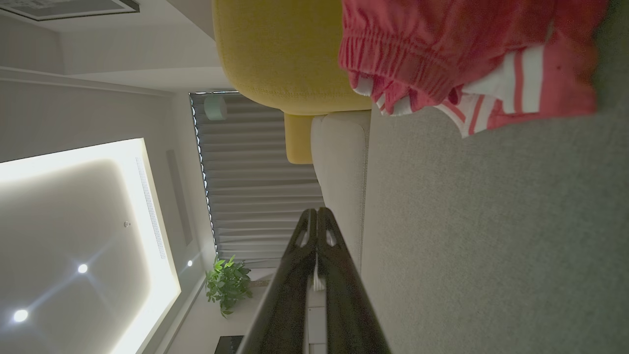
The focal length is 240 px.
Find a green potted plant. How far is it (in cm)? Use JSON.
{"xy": [227, 282], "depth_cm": 353.4}
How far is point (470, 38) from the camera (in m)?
0.099
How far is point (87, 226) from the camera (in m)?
2.062
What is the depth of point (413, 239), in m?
0.239
